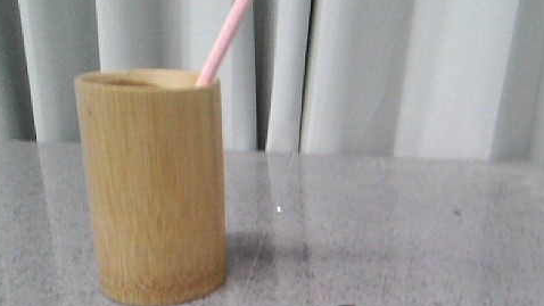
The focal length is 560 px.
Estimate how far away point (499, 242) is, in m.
0.445
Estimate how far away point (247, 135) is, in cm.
69.2
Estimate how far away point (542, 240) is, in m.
0.453
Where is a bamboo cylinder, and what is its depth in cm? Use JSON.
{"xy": [156, 184], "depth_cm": 31.0}
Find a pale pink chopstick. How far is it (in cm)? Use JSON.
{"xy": [237, 13], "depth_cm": 30.6}
